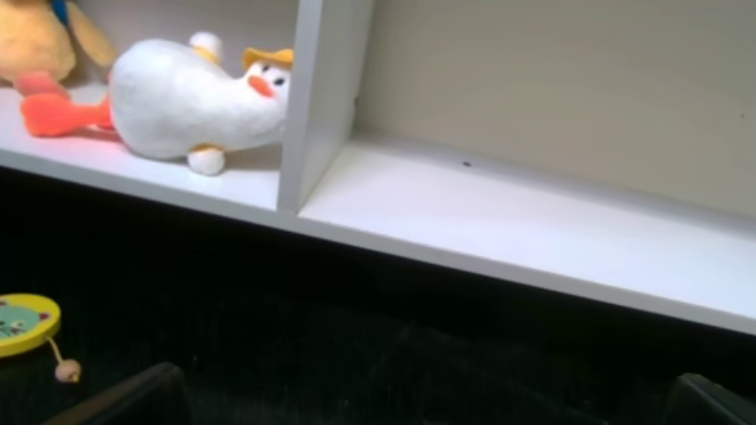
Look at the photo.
the white duck plush at (189, 112) left-right relation to gripper - Left
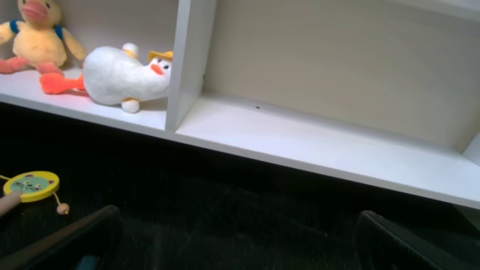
the wooden handle at (10, 201) left-right relation to gripper - Left
